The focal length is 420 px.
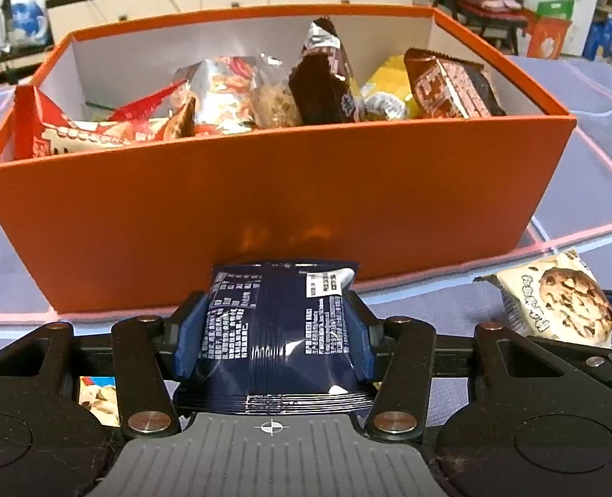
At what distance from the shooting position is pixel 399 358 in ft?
0.290

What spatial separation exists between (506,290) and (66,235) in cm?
19.6

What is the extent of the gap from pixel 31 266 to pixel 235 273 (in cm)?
10.6

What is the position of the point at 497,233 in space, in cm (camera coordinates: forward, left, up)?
(22.8, -11.3, 0.6)

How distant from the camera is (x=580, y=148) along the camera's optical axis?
344 millimetres

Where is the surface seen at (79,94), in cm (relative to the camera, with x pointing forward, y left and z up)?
(25.9, 16.7, 11.0)

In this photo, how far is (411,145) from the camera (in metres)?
0.163

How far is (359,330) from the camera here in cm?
11.9

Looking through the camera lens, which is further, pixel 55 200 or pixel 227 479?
pixel 55 200

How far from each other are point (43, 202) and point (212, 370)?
0.319 feet

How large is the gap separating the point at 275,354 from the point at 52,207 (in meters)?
0.108

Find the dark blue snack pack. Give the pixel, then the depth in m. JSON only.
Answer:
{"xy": [276, 332], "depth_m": 0.131}

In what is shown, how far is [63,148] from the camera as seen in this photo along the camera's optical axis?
5.98 inches

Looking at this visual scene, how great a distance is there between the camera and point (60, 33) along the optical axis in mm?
1147

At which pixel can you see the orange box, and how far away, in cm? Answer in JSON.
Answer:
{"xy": [269, 181], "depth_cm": 16.2}

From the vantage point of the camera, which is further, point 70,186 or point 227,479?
point 70,186

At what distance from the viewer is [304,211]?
17.8 centimetres

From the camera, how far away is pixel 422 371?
0.083 m
